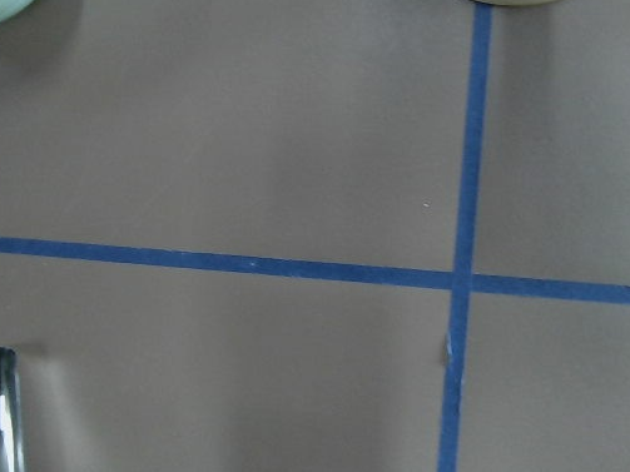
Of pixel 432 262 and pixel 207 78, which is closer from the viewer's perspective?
pixel 432 262

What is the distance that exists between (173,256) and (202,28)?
0.458 feet

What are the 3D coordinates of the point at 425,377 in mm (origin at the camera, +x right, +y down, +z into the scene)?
(61, 78, 318)

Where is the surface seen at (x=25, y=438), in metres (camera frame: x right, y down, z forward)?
(-0.175, 0.123, 0.354)

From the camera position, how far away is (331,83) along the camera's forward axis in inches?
13.30

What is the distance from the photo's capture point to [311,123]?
33.8 centimetres

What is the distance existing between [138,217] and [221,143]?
0.07 m

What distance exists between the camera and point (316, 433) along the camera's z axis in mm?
326

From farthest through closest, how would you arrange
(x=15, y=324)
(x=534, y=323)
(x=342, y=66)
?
(x=15, y=324) > (x=342, y=66) > (x=534, y=323)

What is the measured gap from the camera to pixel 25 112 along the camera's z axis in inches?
14.48

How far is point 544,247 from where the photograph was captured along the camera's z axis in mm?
313

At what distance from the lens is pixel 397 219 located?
1.072 ft

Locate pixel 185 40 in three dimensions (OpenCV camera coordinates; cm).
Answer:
(-7.9, -11.9, 35.4)

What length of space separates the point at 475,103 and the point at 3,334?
12.42 inches

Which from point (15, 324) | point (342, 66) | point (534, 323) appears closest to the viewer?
point (534, 323)

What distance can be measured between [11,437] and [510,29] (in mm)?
376

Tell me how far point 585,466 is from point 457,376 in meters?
0.08

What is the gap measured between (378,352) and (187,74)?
7.90 inches

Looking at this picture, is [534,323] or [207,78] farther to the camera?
[207,78]

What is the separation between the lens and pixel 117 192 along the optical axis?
0.35 meters

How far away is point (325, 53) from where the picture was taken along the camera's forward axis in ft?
1.11

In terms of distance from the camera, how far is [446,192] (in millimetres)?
323

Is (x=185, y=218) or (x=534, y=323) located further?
(x=185, y=218)
